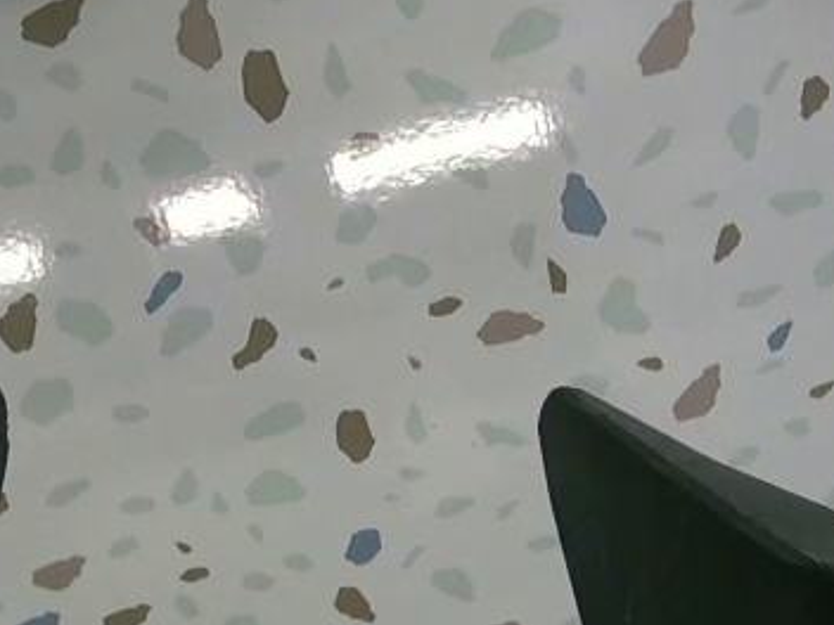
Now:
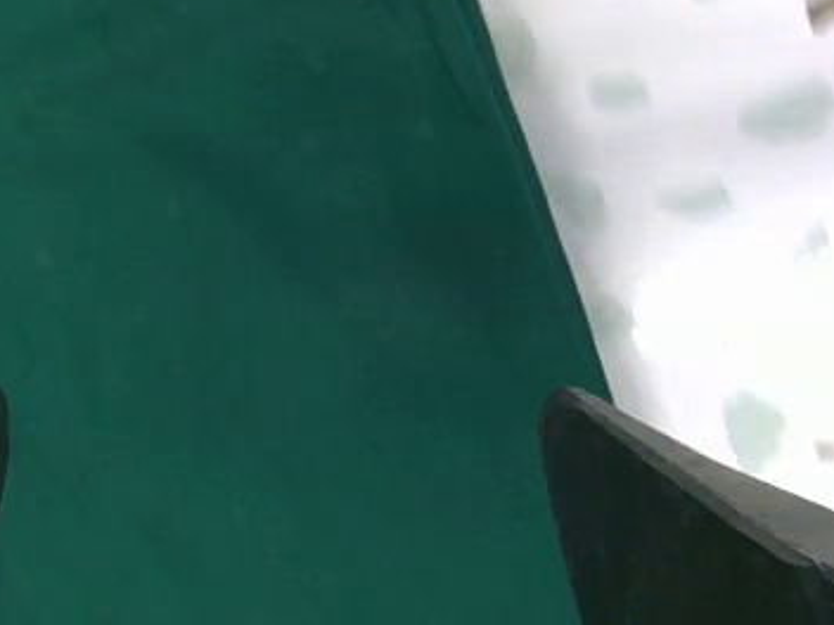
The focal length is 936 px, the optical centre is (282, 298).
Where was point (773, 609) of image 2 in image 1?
on the gripper
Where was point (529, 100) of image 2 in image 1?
out of view
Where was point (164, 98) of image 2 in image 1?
out of view
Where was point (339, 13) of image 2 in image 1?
out of view
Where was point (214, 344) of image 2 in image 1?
out of view
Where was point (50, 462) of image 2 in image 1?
out of view
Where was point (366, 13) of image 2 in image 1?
out of view
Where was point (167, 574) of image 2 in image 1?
out of view
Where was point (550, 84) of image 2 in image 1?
out of view
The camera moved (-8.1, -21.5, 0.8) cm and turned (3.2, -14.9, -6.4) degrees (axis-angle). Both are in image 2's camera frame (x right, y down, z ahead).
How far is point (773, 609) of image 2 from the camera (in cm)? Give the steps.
In image 1: it moves with the camera, so can't triangulate
Depth ~ 8.0 cm
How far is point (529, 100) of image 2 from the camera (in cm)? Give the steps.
In image 1: out of view, so can't triangulate
Depth ~ 20.0 cm
